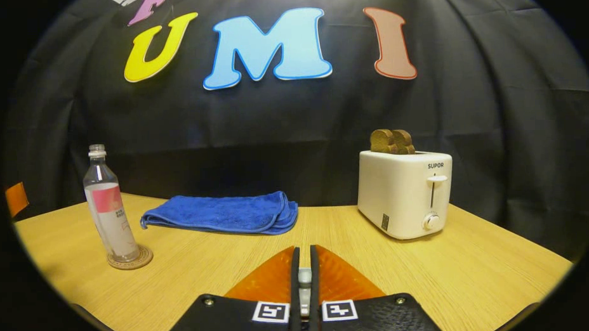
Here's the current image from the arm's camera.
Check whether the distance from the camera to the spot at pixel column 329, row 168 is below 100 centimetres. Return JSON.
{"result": true}

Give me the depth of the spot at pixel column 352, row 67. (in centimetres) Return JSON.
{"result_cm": 48.0}

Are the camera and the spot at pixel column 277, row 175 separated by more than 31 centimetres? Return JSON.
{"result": true}

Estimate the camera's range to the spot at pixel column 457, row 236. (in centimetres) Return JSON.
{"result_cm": 26.0}

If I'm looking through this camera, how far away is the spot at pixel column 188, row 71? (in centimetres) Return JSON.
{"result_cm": 48.8}

